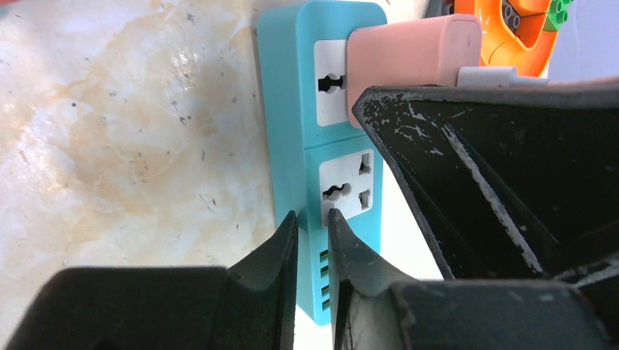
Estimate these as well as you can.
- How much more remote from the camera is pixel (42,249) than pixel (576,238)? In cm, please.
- Around 4.8 centimetres deeper.
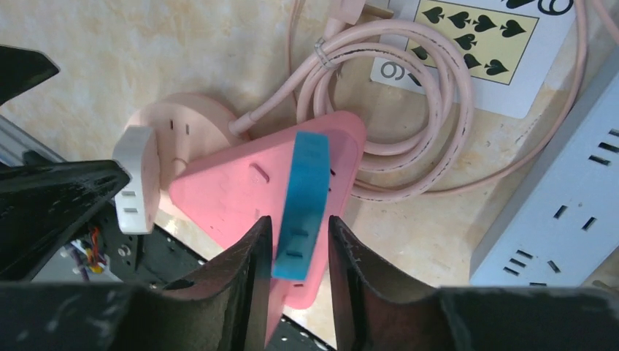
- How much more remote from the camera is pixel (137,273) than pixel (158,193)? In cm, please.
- Around 14.5 centimetres deeper.
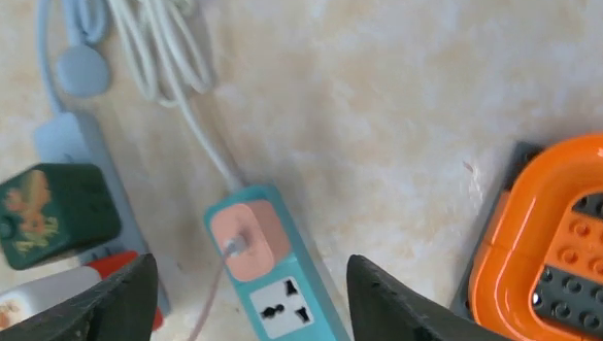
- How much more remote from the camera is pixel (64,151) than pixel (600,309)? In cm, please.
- Around 5.0 centimetres deeper.
